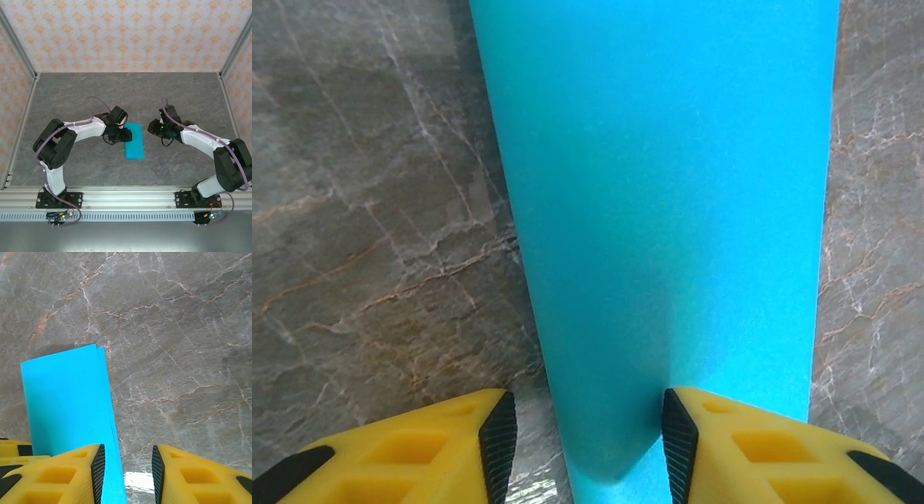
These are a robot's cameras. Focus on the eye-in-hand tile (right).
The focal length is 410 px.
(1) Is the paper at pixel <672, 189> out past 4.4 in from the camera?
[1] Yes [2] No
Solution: [2] No
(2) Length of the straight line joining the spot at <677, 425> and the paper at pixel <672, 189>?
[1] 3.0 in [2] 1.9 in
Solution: [2] 1.9 in
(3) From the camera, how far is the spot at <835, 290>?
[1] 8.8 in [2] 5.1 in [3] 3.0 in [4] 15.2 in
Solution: [2] 5.1 in
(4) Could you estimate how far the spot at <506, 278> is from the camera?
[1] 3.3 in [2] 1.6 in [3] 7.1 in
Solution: [1] 3.3 in
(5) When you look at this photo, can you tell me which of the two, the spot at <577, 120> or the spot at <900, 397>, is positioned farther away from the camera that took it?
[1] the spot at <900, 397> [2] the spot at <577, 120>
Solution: [1] the spot at <900, 397>
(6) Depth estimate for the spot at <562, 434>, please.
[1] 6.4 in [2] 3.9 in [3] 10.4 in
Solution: [2] 3.9 in
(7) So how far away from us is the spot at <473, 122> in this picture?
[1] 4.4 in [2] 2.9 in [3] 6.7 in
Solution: [2] 2.9 in
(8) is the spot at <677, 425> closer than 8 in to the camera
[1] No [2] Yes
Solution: [2] Yes
